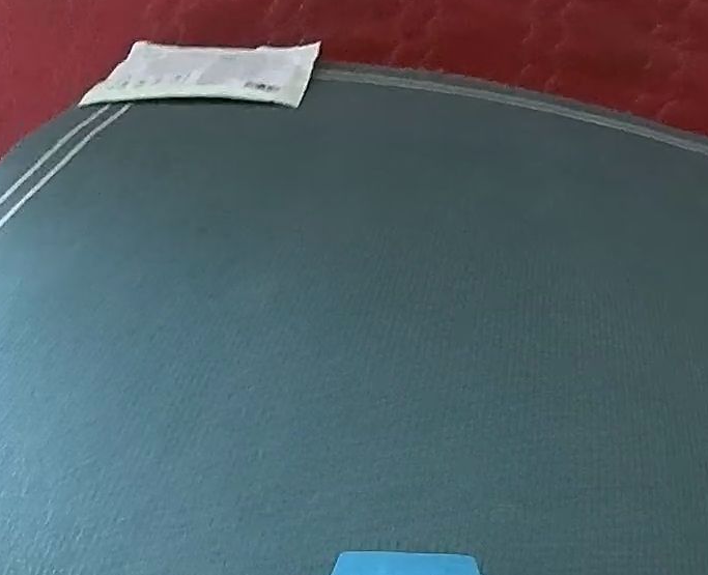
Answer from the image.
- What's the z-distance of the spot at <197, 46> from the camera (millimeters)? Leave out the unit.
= 516
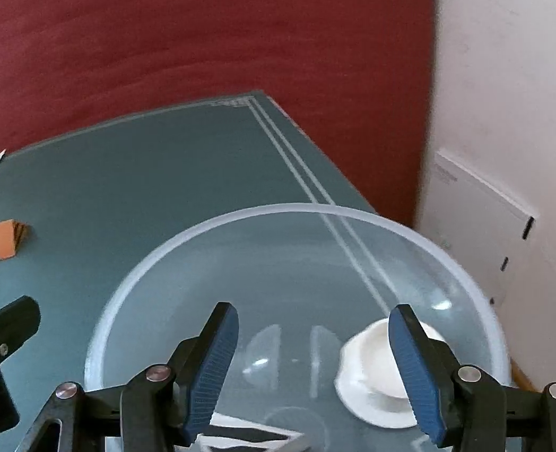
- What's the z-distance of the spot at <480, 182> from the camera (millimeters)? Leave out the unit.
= 815
